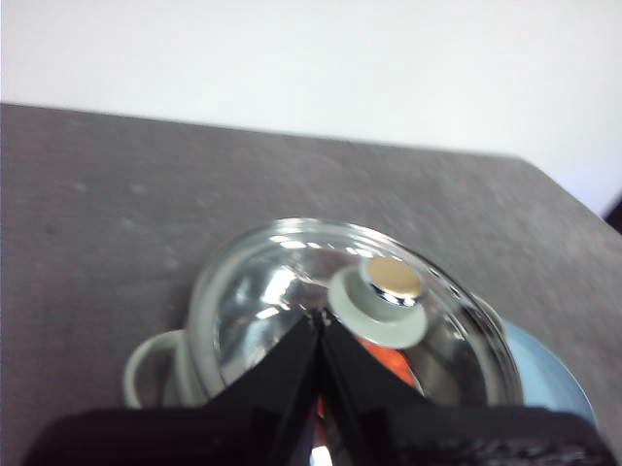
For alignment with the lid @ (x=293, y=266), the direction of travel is left.
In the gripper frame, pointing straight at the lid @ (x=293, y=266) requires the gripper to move down.
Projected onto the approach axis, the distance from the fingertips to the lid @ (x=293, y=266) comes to 22.7 centimetres.
